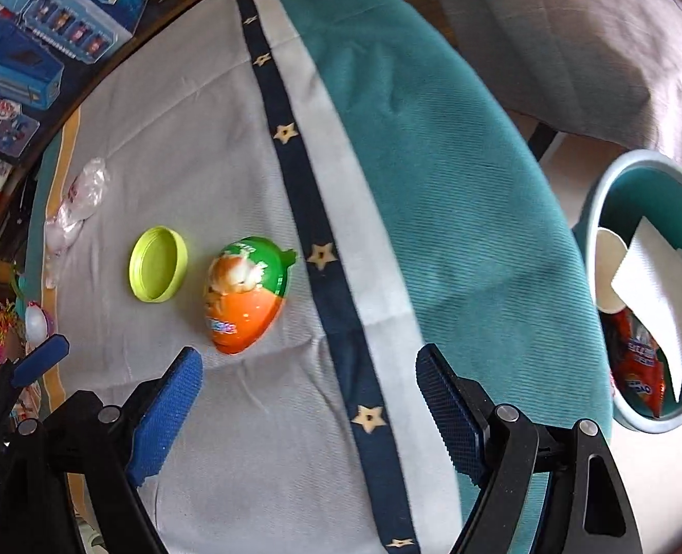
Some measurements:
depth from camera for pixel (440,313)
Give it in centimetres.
15.0 centimetres
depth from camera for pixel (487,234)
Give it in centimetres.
14.7 centimetres
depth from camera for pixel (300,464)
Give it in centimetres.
15.3 centimetres
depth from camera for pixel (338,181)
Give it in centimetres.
17.4 centimetres
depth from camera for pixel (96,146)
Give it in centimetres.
27.8 centimetres
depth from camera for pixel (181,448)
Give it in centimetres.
17.5 centimetres
